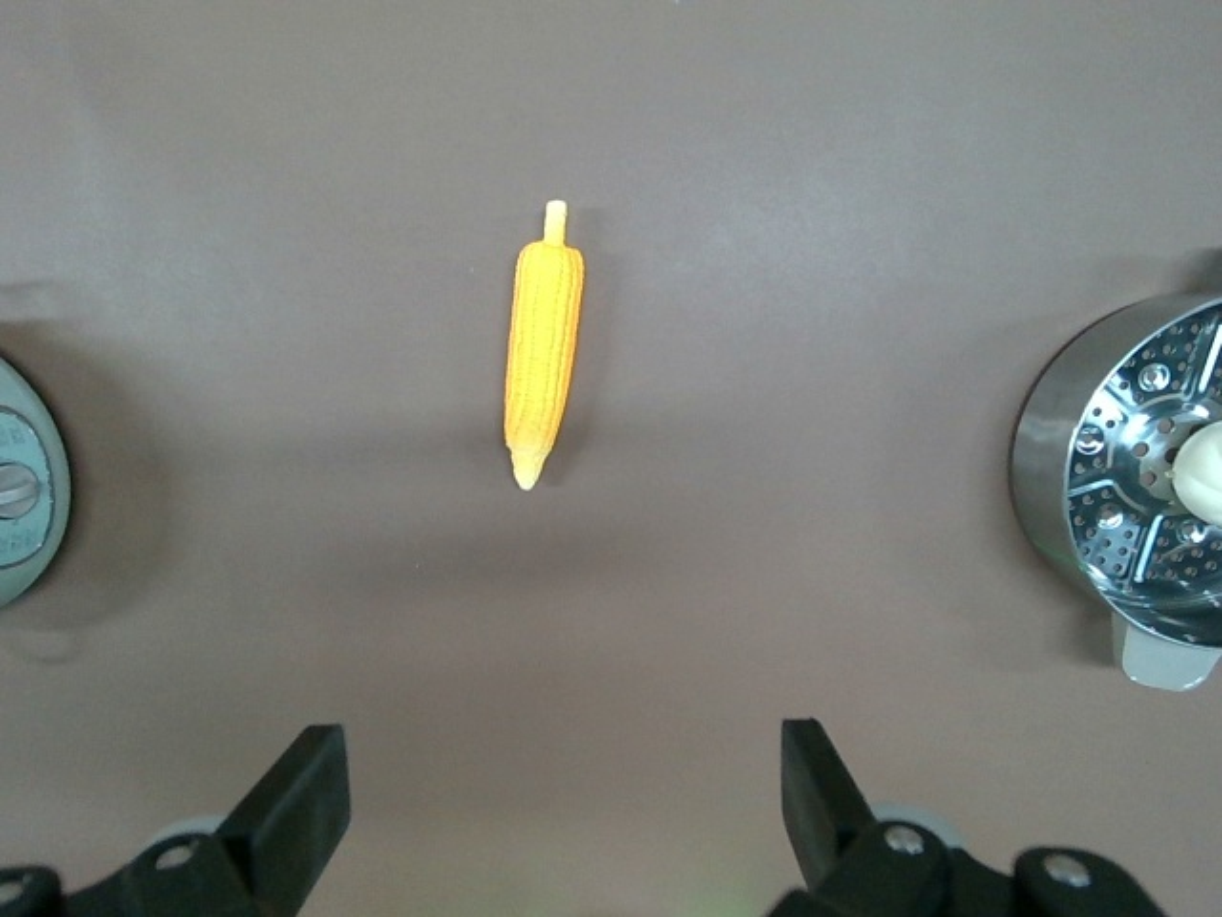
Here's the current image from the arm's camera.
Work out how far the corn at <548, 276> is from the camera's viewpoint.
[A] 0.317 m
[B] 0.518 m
[B]
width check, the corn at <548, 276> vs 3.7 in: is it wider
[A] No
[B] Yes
[A]
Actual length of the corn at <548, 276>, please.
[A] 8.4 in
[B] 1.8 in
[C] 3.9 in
[A]
